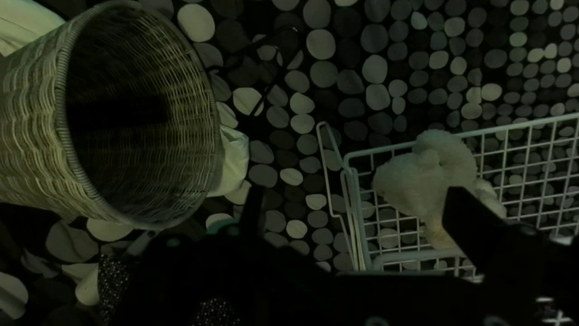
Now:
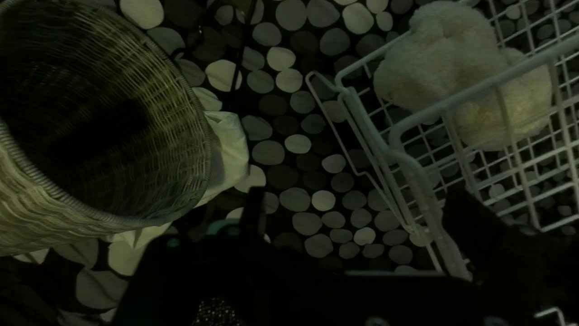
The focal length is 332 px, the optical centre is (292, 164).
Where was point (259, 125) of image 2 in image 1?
[263, 150]
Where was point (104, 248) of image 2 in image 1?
hidden
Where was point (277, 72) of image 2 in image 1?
[294, 114]
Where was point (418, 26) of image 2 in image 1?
[423, 150]
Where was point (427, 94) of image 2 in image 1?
[410, 208]
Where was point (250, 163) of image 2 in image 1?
[245, 179]
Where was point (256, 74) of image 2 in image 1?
[276, 110]
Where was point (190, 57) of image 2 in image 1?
[223, 76]
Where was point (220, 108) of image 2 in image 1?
[235, 127]
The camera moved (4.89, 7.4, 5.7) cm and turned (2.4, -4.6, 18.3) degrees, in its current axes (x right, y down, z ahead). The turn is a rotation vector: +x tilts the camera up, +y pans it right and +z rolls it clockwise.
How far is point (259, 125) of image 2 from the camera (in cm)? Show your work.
In image 1: (263, 150)
Lens distortion: small
Corrected for the turn = (263, 150) rotated by (-2.4, 4.6, -18.3) degrees = (289, 169)
Shift in y = 169 - 125 = 44 px
Pixels from centre = 169 - 164 = 5 px
Depth = (focal length * move down - pixels from centre * move ahead) / shift = (332 * 7.4 - 5 * 5.7) / 44 = (2456.8 - 28.5) / 44 = 2428.3 / 44 = 55.2 cm
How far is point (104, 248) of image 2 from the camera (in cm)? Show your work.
In image 1: hidden, so can't triangulate
Depth: about 61.1 cm
